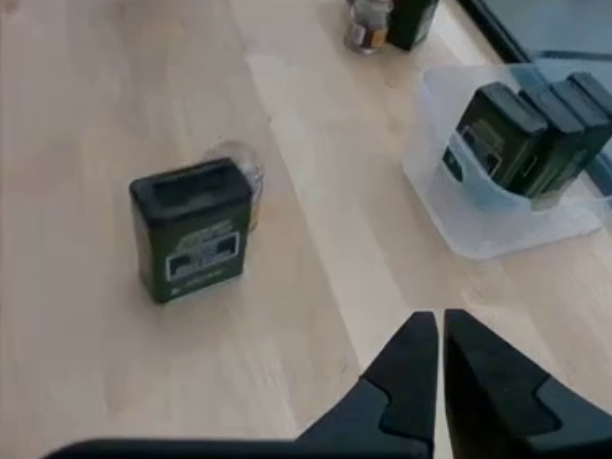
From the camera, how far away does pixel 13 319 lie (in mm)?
312

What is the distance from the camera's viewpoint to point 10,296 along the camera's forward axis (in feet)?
1.05

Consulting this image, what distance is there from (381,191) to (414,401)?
366mm

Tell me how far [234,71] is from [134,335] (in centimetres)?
26.4

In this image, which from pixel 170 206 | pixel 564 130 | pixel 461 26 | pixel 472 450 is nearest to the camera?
pixel 472 450

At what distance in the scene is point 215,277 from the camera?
0.34m

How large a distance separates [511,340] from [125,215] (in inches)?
10.93

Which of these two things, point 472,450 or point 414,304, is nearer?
point 472,450

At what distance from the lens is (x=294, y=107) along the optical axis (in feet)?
1.54

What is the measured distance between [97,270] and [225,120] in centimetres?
16.5

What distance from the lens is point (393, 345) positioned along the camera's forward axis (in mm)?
85

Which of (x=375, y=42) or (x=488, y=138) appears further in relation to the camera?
(x=375, y=42)

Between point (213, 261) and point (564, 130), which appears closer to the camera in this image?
point (213, 261)

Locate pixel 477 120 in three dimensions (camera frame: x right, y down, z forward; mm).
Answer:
(137, -87, 404)

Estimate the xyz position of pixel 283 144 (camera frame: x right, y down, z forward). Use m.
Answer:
(-0.016, -0.069, 0.437)

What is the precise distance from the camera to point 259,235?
376 mm

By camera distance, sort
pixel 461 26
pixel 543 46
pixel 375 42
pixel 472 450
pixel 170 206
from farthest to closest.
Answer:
pixel 543 46, pixel 461 26, pixel 375 42, pixel 170 206, pixel 472 450

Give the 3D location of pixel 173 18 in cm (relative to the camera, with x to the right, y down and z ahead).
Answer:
(-12.1, -19.7, 51.7)

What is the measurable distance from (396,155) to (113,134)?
22.3 cm

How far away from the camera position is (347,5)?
1.961ft

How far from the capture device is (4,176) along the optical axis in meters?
0.37

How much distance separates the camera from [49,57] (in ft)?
1.48

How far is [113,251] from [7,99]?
156mm
